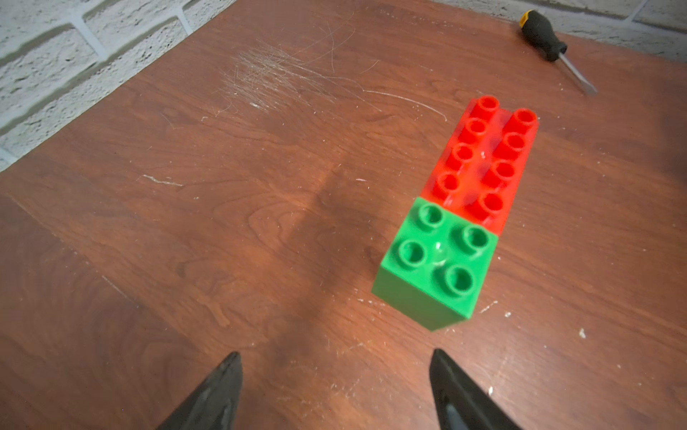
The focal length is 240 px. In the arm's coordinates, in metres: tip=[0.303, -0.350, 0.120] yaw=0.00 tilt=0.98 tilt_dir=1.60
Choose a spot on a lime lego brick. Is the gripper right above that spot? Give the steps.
Lime lego brick: pixel (437, 258)
Going straight down, the gripper lands at: (344, 361)
Offset right in the image ≈ 0.035 m
Offset up in the image ≈ 0.027 m
Image right, in the arm's axes = (cos(yaw), sin(yaw)) = (cos(0.00), sin(0.00)) = (1.000, 0.000)
Image up, in the arm's axes = (-sin(yaw), cos(yaw)) = (0.000, 1.000)
Move = offset right · image right + offset up · image up = 0.035 · (1.000, 0.000) + 0.027 · (0.000, 1.000) = (0.035, 0.027) m
New position = tip + move = (0.303, -0.350) + (0.035, 0.027) = (0.338, -0.323) m
Distance to move = √(0.035² + 0.027²) = 0.044 m
Lined up (within 0.02 m)? 0.044 ≥ 0.02, so no
